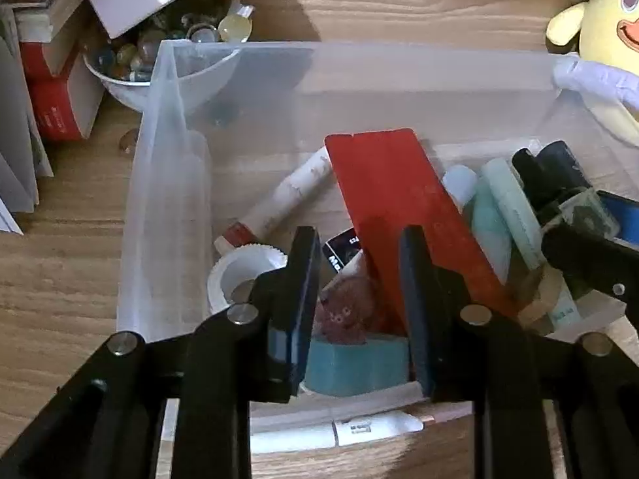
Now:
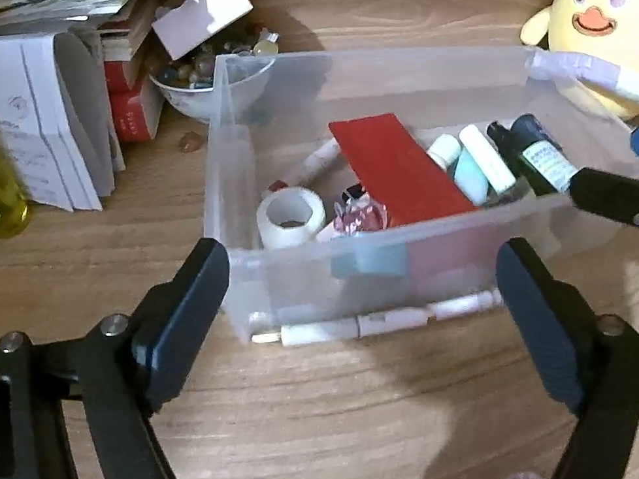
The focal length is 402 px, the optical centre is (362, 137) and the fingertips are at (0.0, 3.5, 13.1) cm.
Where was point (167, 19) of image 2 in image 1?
out of view
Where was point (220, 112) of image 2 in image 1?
[159, 121]
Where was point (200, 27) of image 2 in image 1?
out of view
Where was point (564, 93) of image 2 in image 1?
[595, 111]
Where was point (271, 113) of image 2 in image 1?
[238, 106]
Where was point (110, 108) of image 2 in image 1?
[29, 101]
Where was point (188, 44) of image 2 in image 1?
[131, 17]
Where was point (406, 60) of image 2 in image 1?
[410, 58]
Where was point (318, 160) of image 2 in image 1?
[292, 191]
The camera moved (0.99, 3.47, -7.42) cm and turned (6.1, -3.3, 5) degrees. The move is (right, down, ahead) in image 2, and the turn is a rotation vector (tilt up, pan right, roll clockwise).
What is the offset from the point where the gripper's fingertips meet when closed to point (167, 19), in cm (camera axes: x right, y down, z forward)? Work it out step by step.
In image 1: out of view, so can't triangulate
Estimated depth ~ 25.9 cm
Right of the camera ~ -14.2 cm
Down from the camera ~ -8.6 cm
From the fingertips = (right, down, depth) - fingertips = (-14.2, -8.6, 25.9) - (0.0, 3.5, 13.1) = (-14.2, -12.1, 12.8) cm
Between the fingers? no
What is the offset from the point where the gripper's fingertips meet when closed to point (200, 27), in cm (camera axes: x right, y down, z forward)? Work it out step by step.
In image 1: out of view, so can't triangulate
Estimated depth ~ 26.9 cm
Right of the camera ~ -11.9 cm
Down from the camera ~ -8.1 cm
From the fingertips = (right, down, depth) - fingertips = (-11.9, -8.1, 26.9) - (0.0, 3.5, 13.1) = (-11.9, -11.6, 13.8) cm
Between the fingers? no
